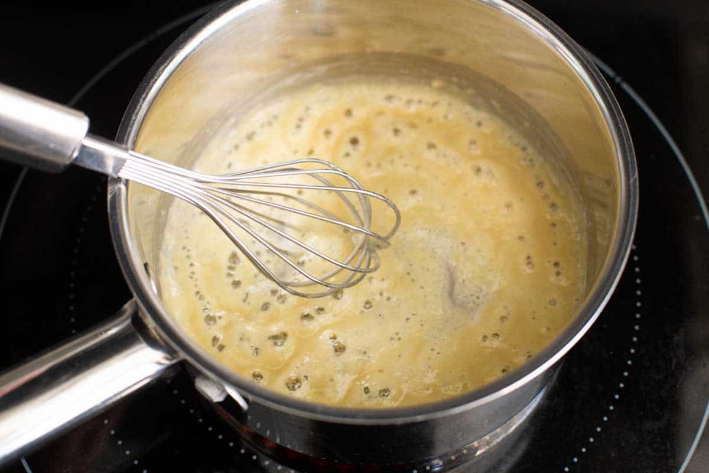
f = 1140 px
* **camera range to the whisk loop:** 37.0 cm
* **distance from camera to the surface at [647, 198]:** 36.5 cm
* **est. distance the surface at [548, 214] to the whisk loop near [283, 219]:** 8.5 cm
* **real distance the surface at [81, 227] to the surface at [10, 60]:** 7.5 cm
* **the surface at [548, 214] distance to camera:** 36.6 cm
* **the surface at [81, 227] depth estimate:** 36.8 cm
